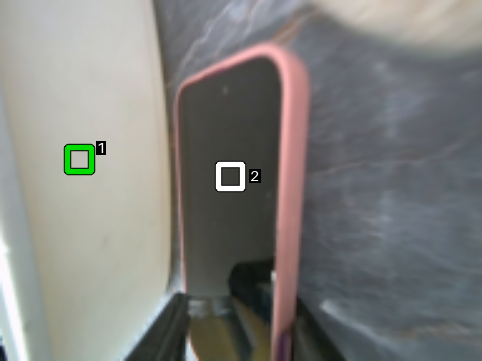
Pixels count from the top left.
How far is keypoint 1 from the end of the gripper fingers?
86 millimeters
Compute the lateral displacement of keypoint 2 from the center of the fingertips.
left 3 millimeters
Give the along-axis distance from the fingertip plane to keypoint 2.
20 millimeters
